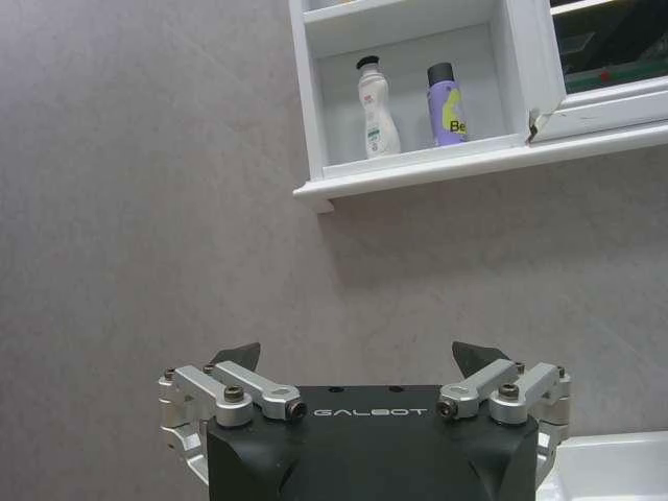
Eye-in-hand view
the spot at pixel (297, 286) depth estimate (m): 0.634
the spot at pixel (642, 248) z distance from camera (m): 0.549
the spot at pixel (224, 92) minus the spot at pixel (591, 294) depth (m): 0.106
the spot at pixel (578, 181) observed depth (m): 0.566
